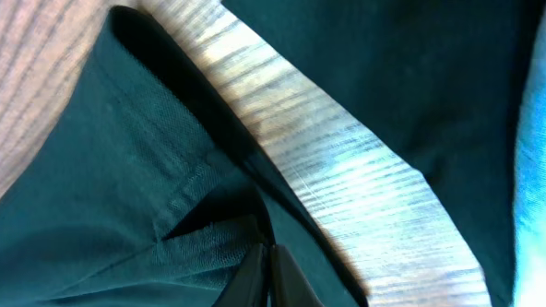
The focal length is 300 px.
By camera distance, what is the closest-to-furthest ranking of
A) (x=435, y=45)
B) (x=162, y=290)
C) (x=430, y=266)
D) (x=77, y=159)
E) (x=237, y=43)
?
(x=435, y=45), (x=237, y=43), (x=430, y=266), (x=77, y=159), (x=162, y=290)

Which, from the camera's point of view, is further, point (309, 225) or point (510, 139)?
point (309, 225)

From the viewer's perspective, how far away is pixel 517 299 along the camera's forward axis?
137 mm

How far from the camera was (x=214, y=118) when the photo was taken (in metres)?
0.145

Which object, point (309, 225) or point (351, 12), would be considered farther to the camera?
point (309, 225)

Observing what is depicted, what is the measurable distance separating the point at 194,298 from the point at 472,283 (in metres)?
0.180

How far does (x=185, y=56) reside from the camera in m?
0.132

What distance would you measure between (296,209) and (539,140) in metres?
0.106

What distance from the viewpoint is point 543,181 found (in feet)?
0.320

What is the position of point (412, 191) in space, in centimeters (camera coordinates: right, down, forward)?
(6.5, 1.7, 13.9)

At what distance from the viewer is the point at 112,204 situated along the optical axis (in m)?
0.201

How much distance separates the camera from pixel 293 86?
0.126 metres

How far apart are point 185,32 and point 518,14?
11.4 cm

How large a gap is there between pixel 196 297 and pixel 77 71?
6.68 inches

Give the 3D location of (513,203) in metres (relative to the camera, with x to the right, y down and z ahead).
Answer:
(0.090, 0.019, 0.113)

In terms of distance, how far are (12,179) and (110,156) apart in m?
0.134

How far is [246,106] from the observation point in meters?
0.138

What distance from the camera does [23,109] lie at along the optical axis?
18.5 centimetres

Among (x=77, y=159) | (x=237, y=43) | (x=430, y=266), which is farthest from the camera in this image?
(x=77, y=159)

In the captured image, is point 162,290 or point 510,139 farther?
point 162,290

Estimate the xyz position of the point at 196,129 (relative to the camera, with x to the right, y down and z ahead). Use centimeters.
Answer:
(-3.8, -1.2, 14.8)

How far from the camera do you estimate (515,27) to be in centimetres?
8.5
